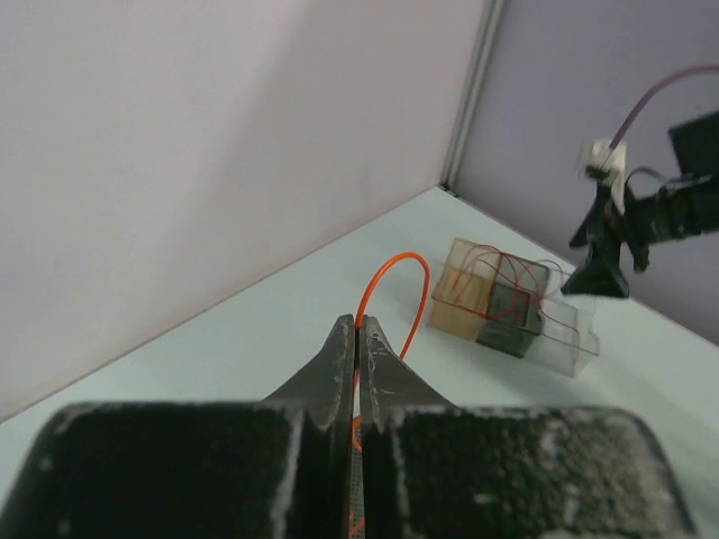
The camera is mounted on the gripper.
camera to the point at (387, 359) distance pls 10.3 cm
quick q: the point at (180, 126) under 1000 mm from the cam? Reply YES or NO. YES
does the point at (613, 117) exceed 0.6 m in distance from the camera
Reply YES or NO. YES
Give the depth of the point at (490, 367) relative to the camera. 64.6 cm
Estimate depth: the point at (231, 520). 3.0 cm
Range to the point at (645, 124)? 71.4 cm
